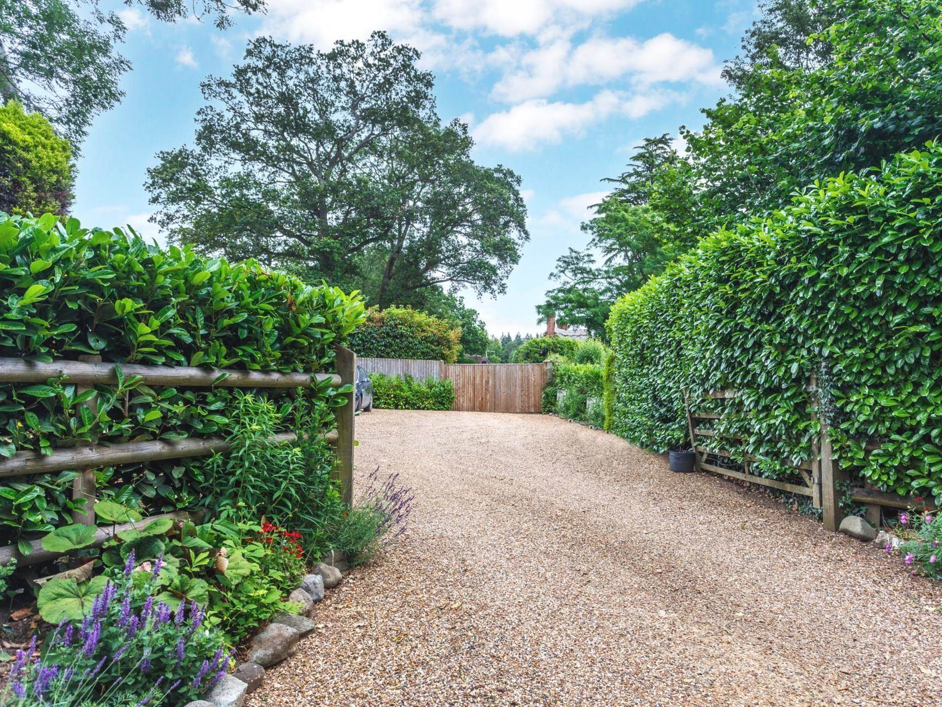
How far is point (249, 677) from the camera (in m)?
1.957
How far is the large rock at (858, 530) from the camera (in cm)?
385.4
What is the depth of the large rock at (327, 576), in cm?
286.7
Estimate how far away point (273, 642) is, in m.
2.135
